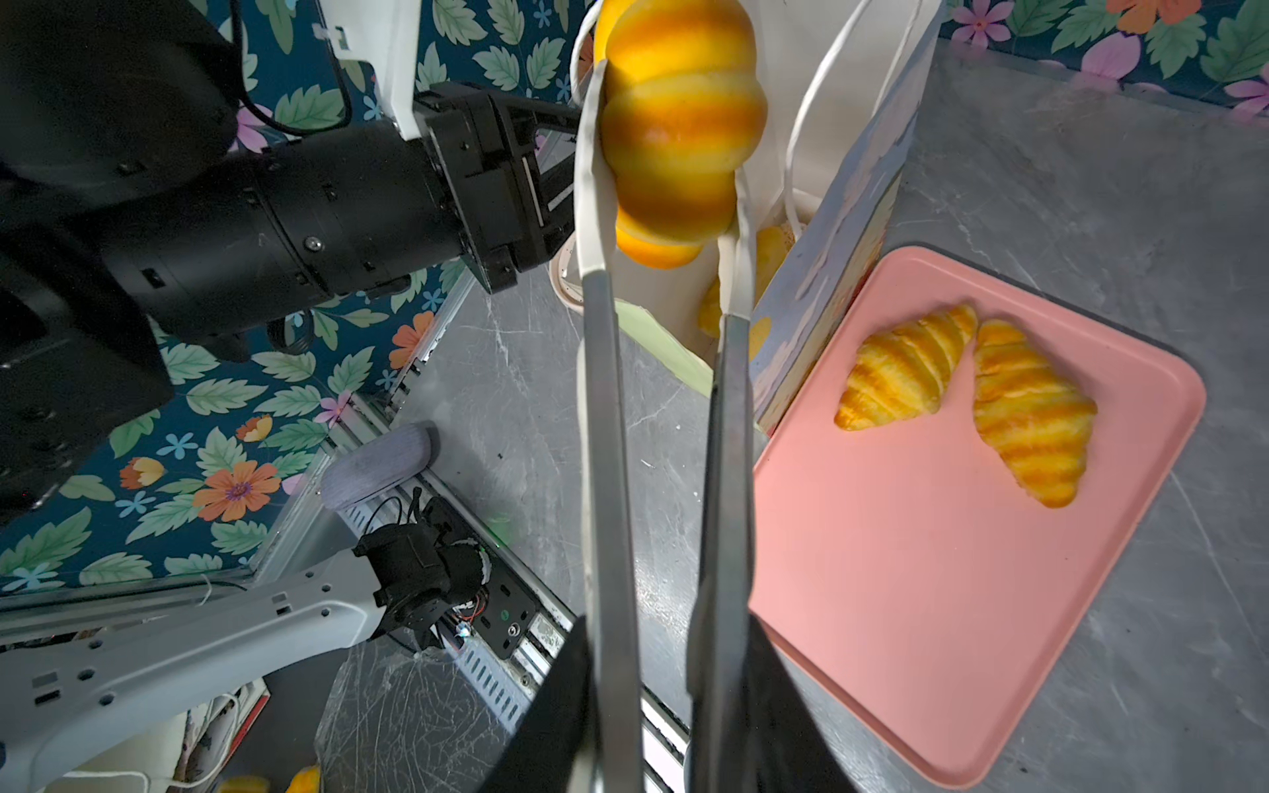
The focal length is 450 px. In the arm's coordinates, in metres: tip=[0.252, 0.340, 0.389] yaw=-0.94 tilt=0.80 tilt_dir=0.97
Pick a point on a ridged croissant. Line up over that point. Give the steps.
Ridged croissant: pixel (905, 361)
Going straight down, the gripper lands at: (659, 637)
Gap right in the image: about 0.117 m
Gap up in the image: about 0.143 m
Image right, in the arm's axes = (cos(yaw), sin(yaw)) = (cos(-0.94), sin(-0.94)) = (0.590, -0.808)
Image up, in the arm's axes = (-sin(yaw), cos(yaw)) = (0.808, 0.590)
Move = gap right * image right + gap up * image up = 0.117 * (0.590, -0.808) + 0.143 * (0.808, 0.590) = (0.185, -0.010) m
Target = tip + move = (0.252, 0.340) + (0.185, -0.010) = (0.437, 0.330) m
Distance to move = sqrt(0.185^2 + (-0.010)^2) = 0.185 m
Already lined up (within 0.02 m)? 0.185 >= 0.02, so no
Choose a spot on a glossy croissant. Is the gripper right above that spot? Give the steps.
Glossy croissant: pixel (685, 103)
Going straight down, the gripper lands at: (659, 637)
Gap right in the image: about 0.013 m
Gap up in the image: about 0.111 m
Image right, in the arm's axes = (cos(yaw), sin(yaw)) = (cos(-0.94), sin(-0.94)) = (0.590, -0.808)
Image up, in the arm's axes = (-sin(yaw), cos(yaw)) = (0.808, 0.590)
Move = gap right * image right + gap up * image up = 0.013 * (0.590, -0.808) + 0.111 * (0.808, 0.590) = (0.097, 0.055) m
Target = tip + move = (0.252, 0.340) + (0.097, 0.055) = (0.349, 0.395) m
Distance to move = sqrt(0.097^2 + 0.055^2) = 0.112 m
Lined up (within 0.02 m)? 0.112 >= 0.02, so no
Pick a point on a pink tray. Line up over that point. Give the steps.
Pink tray: pixel (927, 585)
Going straight down, the gripper lands at: (659, 637)
Gap right in the image: about 0.118 m
Gap up in the image: about -0.034 m (measured in the arm's xy plane; from this camera angle, the point appears above the landing spot)
Image right, in the arm's axes = (cos(yaw), sin(yaw)) = (cos(-0.94), sin(-0.94)) = (0.590, -0.808)
Image up, in the arm's axes = (-sin(yaw), cos(yaw)) = (0.808, 0.590)
Move = gap right * image right + gap up * image up = 0.118 * (0.590, -0.808) + (-0.034) * (0.808, 0.590) = (0.042, -0.115) m
Target = tip + move = (0.252, 0.340) + (0.042, -0.115) = (0.294, 0.225) m
Distance to move = sqrt(0.042^2 + (-0.115)^2) = 0.122 m
Already lined up (within 0.02 m)? 0.122 >= 0.02, so no
